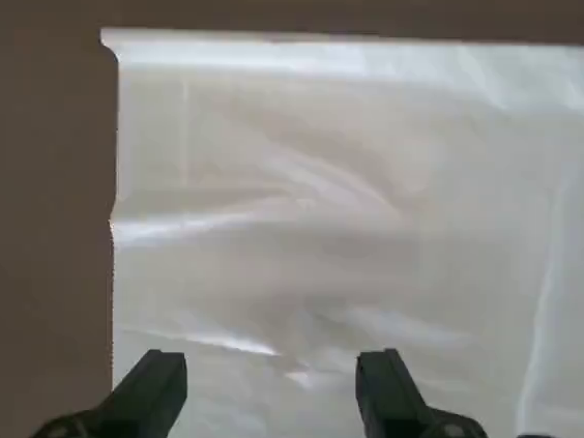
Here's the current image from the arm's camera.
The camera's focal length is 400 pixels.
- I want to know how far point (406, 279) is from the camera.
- 41.8 centimeters
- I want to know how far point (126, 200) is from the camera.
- 44.7 centimeters
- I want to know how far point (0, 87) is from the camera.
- 45.5 centimeters
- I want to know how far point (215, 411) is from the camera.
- 46.0 centimeters
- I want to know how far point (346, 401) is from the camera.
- 43.9 centimeters
